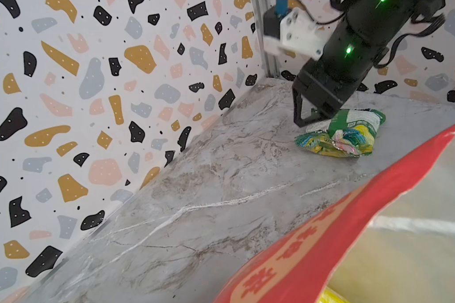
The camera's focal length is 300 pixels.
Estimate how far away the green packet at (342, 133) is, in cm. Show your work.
Actual span ~ 11.7 cm
Opposite edges: (305, 133), (376, 133)
Span in pixels = 376 - 305 = 71 px
Distance from the camera = focal length * actual span / span in pixels = 300 * 11.7 / 71 = 49.4 cm
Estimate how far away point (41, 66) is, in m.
0.433
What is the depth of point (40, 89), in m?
0.441
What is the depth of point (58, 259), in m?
0.530
